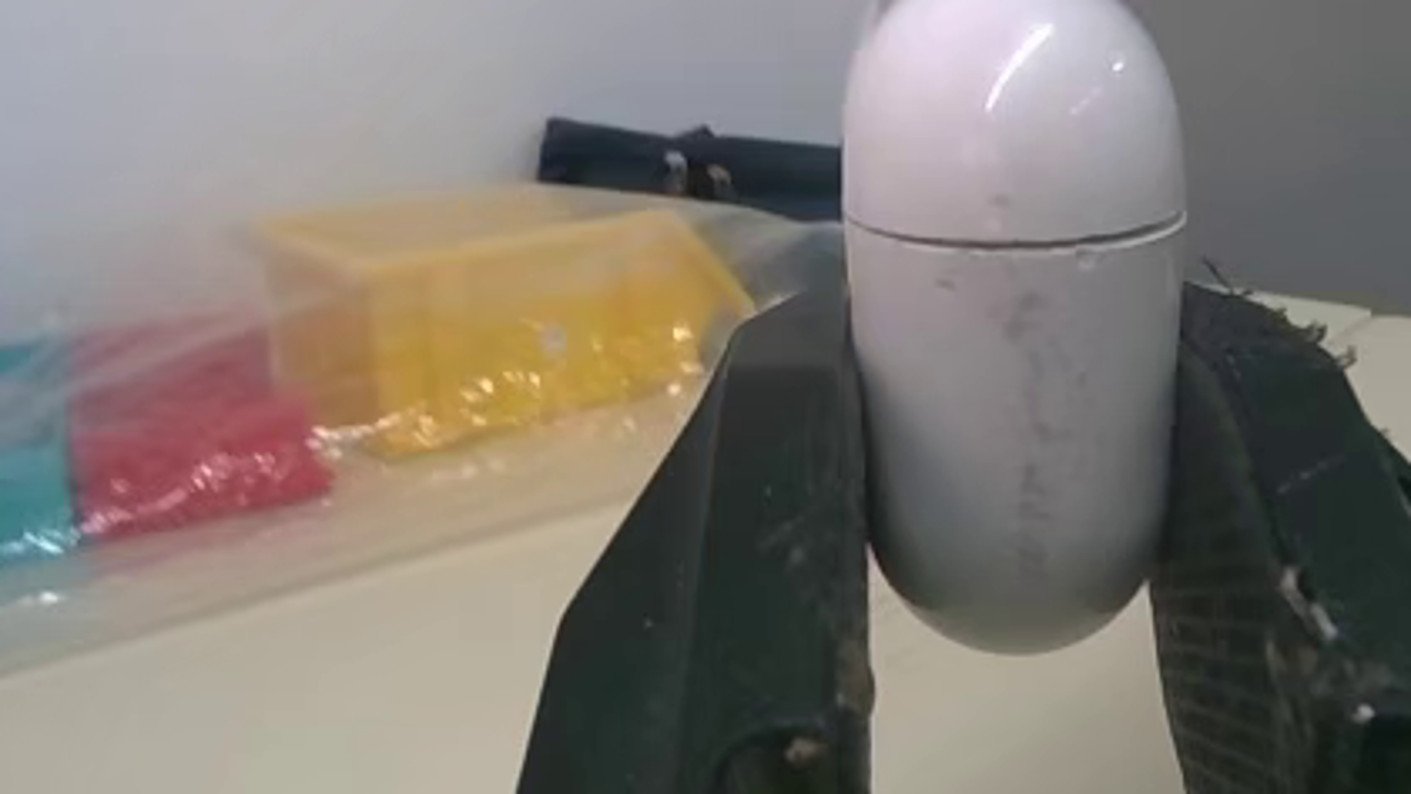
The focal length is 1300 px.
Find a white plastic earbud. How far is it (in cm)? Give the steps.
Position in the image: (1010, 112)
Endpoints: (852, 298), (1178, 298)
Size in the image = 1178 - 852 = 326 px
Physical size ≈ 1.9 cm
Distance = focal length * physical size / size in the image = 1300 * 1.9 / 326 = 7.6 cm
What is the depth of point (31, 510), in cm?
38.2
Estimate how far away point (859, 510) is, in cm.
7.0
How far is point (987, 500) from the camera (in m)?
0.076
